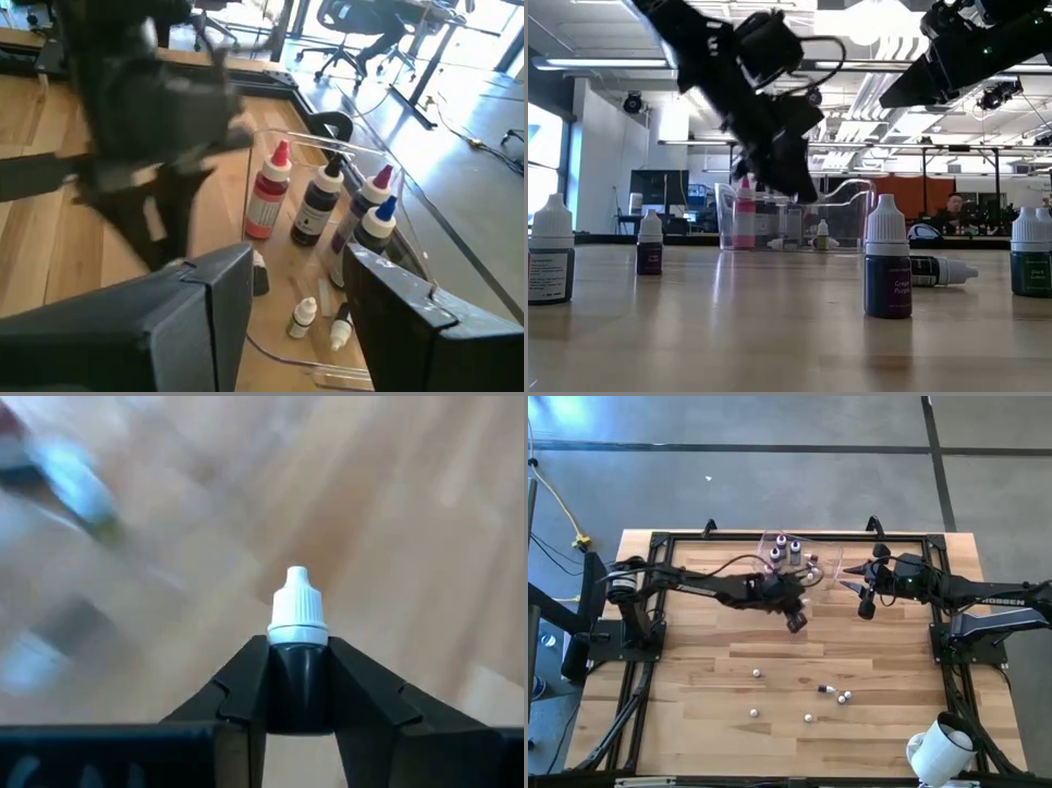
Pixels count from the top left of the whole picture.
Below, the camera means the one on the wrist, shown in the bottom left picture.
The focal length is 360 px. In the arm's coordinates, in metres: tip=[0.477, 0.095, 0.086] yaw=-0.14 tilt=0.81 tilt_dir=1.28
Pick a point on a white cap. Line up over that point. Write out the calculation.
White cap: at (298, 602)
Going straight down, the gripper lands at: (304, 656)
Offset right in the image ≈ -0.004 m
Offset up in the image ≈ 0.012 m
Image right, in the arm's axes = (cos(yaw), sin(yaw)) = (cos(-0.14), sin(-0.14)) = (0.990, -0.140)
Image up, in the arm's axes = (-sin(yaw), cos(yaw)) = (0.140, 0.990)
Move = offset right * image right + offset up * image up = -0.004 * (0.990, -0.140) + 0.012 * (0.140, 0.990) = (-0.002, 0.012) m
Goal = tip + move = (0.477, 0.095) + (-0.002, 0.012) = (0.475, 0.107) m
Distance to move = sqrt((-0.002)^2 + 0.012^2) = 0.012 m
Lined up already (within 0.02 m)? 0.012 < 0.02, so yes
